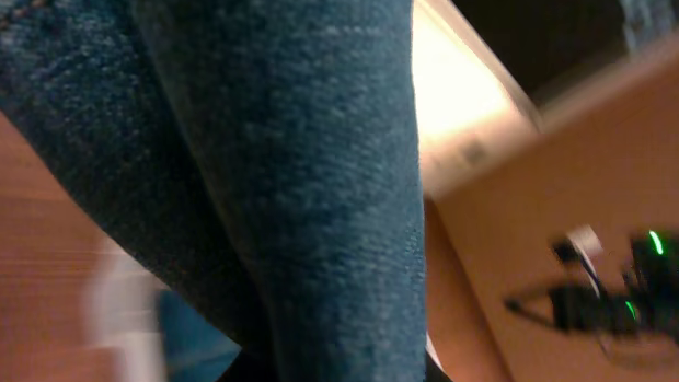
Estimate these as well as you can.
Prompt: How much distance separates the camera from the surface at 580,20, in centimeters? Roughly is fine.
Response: 68

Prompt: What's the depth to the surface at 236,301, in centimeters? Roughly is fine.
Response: 7

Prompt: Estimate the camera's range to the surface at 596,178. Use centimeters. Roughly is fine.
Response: 88

